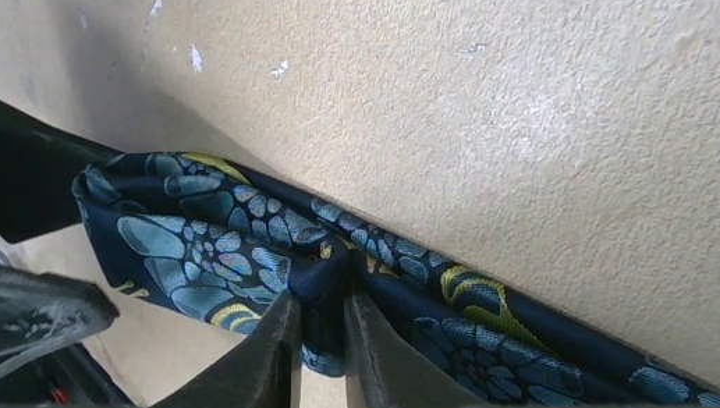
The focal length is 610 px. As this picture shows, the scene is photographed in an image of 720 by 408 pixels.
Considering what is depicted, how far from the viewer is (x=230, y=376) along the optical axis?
0.088 m

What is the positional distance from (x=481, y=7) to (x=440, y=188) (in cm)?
3.6

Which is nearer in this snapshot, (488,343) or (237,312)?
(488,343)

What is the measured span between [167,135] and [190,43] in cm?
3.8

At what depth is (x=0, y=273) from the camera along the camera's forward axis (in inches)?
5.95

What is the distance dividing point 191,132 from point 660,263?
0.449ft

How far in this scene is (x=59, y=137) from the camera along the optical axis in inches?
7.71

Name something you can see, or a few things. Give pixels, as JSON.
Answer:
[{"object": "tie", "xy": [321, 298]}]

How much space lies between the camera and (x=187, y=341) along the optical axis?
25.0 cm

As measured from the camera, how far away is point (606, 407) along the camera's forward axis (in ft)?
0.112

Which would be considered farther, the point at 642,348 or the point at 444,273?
the point at 444,273

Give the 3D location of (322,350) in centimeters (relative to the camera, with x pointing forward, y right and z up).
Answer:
(14.7, -0.9, -3.6)

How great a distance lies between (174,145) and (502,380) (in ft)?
0.427

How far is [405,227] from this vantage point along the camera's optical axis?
0.135 meters

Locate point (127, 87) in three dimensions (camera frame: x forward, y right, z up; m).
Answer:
(0.205, -0.080, 0.040)

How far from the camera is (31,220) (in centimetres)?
21.8

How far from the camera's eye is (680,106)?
0.290 feet
